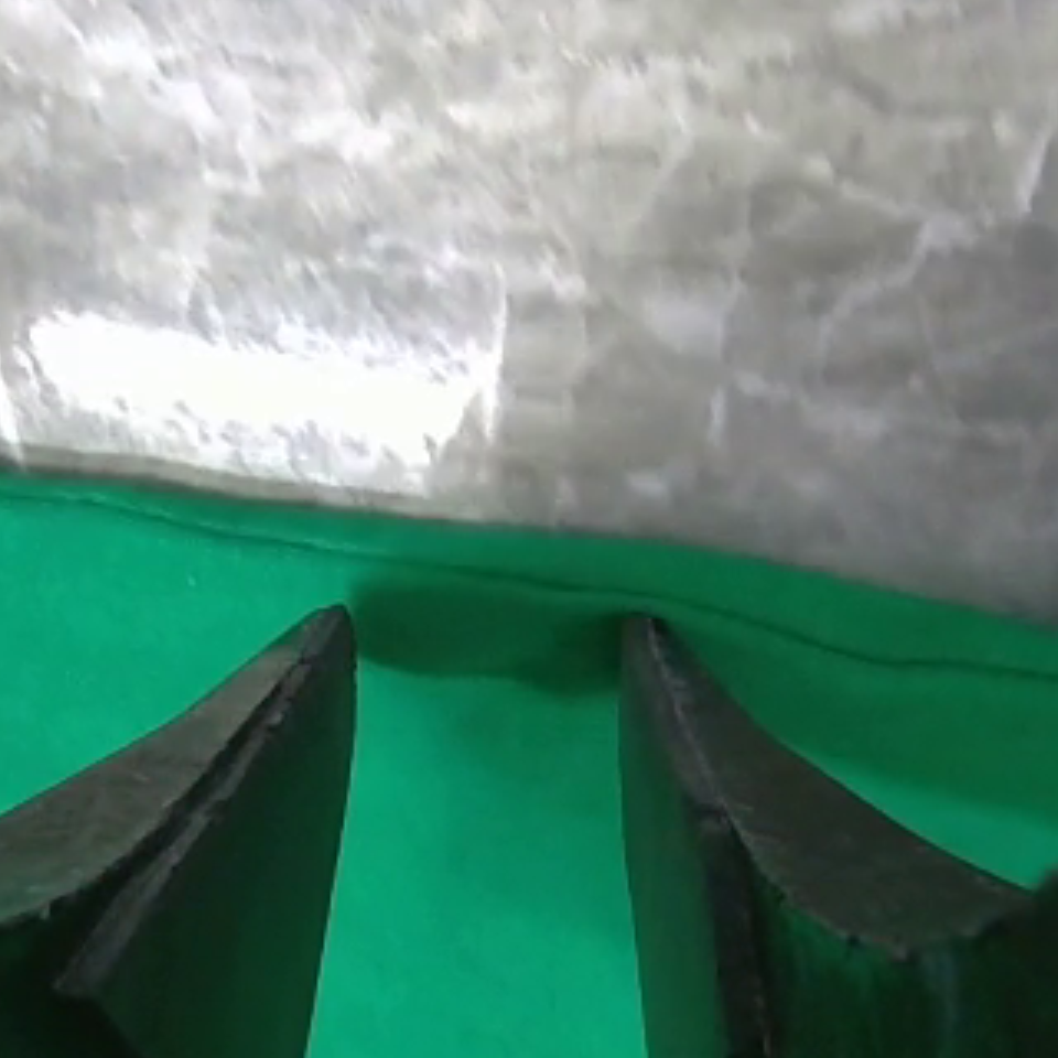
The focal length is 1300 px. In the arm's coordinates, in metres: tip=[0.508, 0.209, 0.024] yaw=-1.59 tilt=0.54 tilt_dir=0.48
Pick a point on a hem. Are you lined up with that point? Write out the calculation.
Hem: pixel (487, 553)
Where the gripper would land: (494, 624)
Gap right in the picture ≈ -0.001 m
Gap up in the picture ≈ 0.009 m
Picture right, in the arm's axes = (cos(yaw), sin(yaw)) = (cos(-1.59), sin(-1.59)) = (-0.019, -1.000)
Picture up, in the arm's axes = (-sin(yaw), cos(yaw)) = (1.000, -0.019)
Move = gap right * picture right + gap up * picture up = -0.001 * (-0.019, -1.000) + 0.009 * (1.000, -0.019) = (0.009, 0.001) m
New position = tip + move = (0.508, 0.209) + (0.009, 0.001) = (0.517, 0.210) m
Distance to move = sqrt(0.009^2 + 0.001^2) = 0.009 m
Lined up (within 0.02 m)? 0.009 < 0.02, so yes
